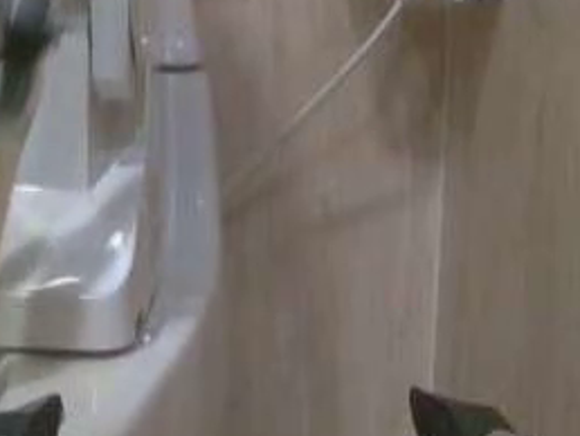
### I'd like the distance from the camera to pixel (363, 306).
Roughly 81.5 centimeters.

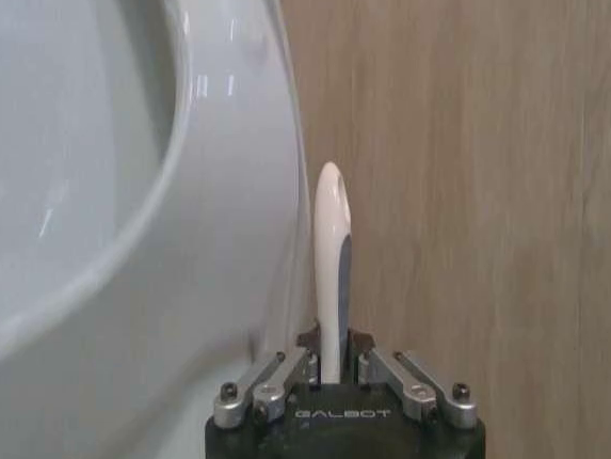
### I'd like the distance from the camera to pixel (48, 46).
Roughly 20.7 centimeters.

